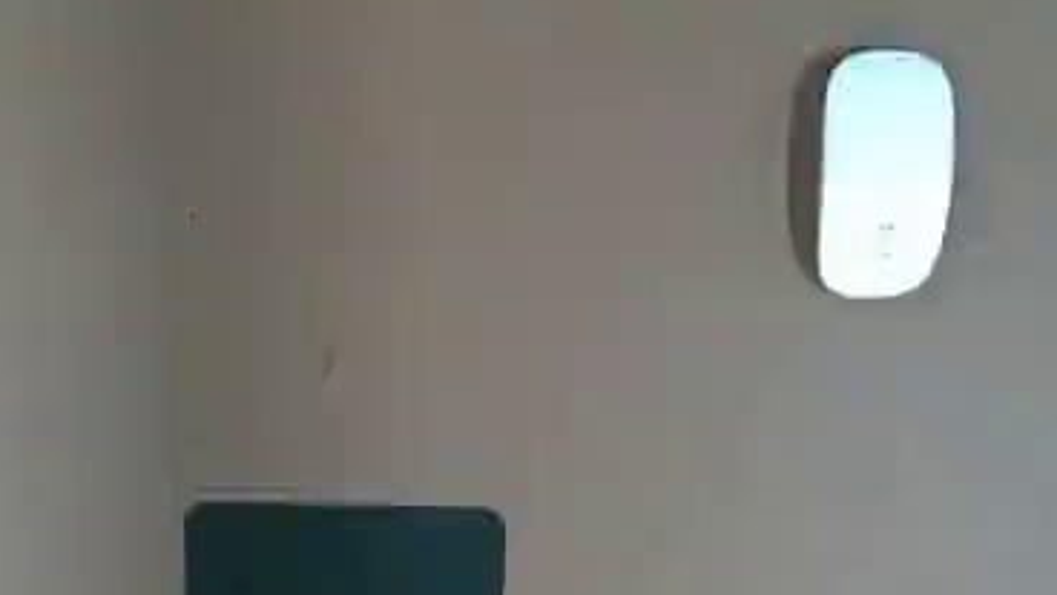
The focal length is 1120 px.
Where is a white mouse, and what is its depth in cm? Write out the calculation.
Position in the image: (886, 156)
Opposite edges: (886, 50), (886, 297)
Apparent size = 297 - 50 = 247 px
Physical size: about 11.2 cm
Distance from the camera = focal length * physical size / apparent size = 1120 * 11.2 / 247 = 50.8 cm
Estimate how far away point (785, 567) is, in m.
0.563
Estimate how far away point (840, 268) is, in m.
0.525
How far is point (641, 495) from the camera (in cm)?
56.0
